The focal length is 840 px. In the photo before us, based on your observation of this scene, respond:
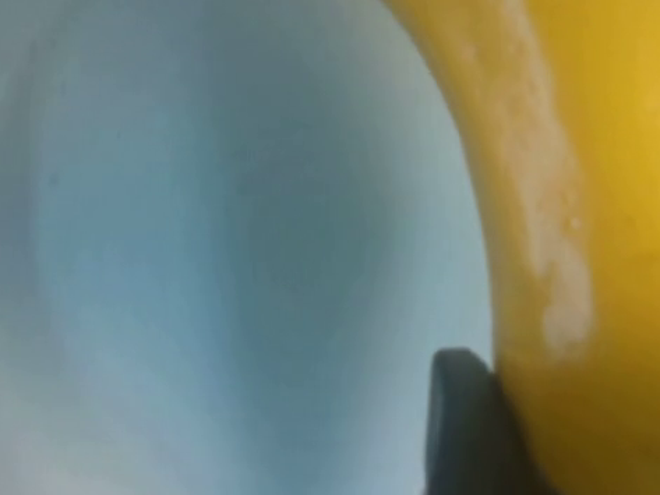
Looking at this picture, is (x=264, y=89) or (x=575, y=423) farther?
(x=264, y=89)

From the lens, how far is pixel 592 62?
0.084 meters

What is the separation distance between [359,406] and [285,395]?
0.058 feet

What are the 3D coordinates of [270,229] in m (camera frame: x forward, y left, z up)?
(0.198, 0.014, 0.004)

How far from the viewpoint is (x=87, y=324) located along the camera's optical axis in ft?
0.653

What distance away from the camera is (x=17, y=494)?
0.664 feet

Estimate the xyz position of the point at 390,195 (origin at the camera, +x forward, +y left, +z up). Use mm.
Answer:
(198, -14, 12)

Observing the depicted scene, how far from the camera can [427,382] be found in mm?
201

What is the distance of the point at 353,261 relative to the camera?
199mm

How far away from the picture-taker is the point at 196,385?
20.1 centimetres

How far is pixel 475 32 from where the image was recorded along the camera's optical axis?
0.090 metres

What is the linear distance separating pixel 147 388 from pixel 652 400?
13.7 centimetres

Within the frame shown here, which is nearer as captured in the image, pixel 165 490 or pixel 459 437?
pixel 459 437

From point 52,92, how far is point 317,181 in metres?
0.065

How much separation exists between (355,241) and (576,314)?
110 mm

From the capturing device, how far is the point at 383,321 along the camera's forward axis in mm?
200

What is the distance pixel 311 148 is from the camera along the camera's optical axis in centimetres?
19.7

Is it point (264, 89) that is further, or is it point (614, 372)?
point (264, 89)

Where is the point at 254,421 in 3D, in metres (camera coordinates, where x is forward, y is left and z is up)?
(0.201, 0.018, -0.042)

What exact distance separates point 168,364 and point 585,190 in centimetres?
13.4

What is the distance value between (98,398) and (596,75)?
15.1cm
